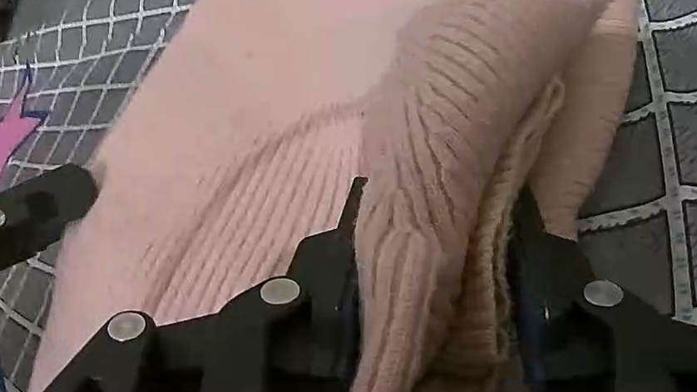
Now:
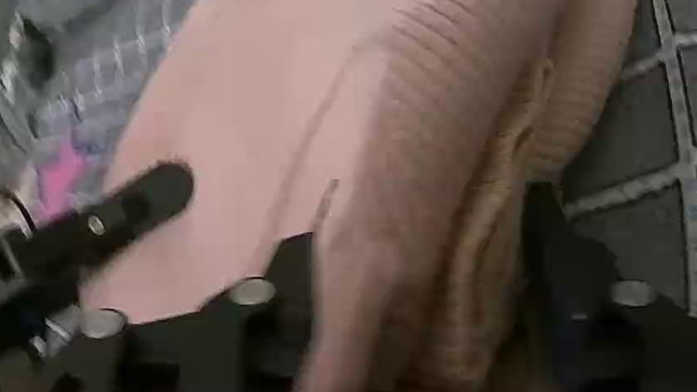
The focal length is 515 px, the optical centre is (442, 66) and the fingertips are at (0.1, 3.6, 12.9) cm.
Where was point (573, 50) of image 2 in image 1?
[582, 91]
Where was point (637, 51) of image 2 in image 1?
[632, 101]
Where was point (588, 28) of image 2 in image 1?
[600, 76]
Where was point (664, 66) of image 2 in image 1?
[655, 117]
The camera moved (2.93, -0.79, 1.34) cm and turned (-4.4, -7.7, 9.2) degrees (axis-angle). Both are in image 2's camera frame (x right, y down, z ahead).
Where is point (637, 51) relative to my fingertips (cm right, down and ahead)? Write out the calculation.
Match in image 1: (632, 101)
Lens distortion: small
Without the rotation = (632, 101) rotated by (4.4, 7.7, -9.2) degrees = (715, 24)
Shift in x = 715 - 637 = 78 px
Pixels from centre = 715 - 442 = 273 px
Depth = (focal length × move right - pixels from centre × move ahead) / shift = (515 × 2.93 - 273 × 1.34) / 78 = (1508.95 - 365.82) / 78 = 1143.13 / 78 = 14.7 cm
Right of the camera ≈ 5.8 cm
Down from the camera ≈ -0.4 cm
From the fingertips = (right, down, depth) - fingertips = (5.8, -0.4, 14.7) - (0.1, 3.6, 12.9) = (5.7, -4.0, 1.8) cm
Between the fingers? no
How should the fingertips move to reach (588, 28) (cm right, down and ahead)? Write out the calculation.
Match in image 1: (600, 76)
Lens distortion: small
Without the rotation = (600, 76) rotated by (4.4, 7.7, -9.2) degrees = (676, 3)
Shift in x = 676 - 588 = 88 px
Pixels from centre = 676 - 442 = 234 px
Depth = (focal length × move right - pixels from centre × move ahead) / shift = (515 × 2.93 - 234 × 1.34) / 88 = (1508.95 - 313.56) / 88 = 1195.39 / 88 = 13.6 cm
Right of the camera = (x - centre x) × depth / focal length = (588 - 442) × 13.6 / 515 = 3.9 cm
Down from the camera = (y - centre y) × depth / focal length = (28 - 66) × 13.6 / 515 = -1.0 cm
From the fingertips = (right, down, depth) - fingertips = (3.9, -1.0, 13.6) - (0.1, 3.6, 12.9) = (3.8, -4.6, 0.7) cm
Between the fingers? no
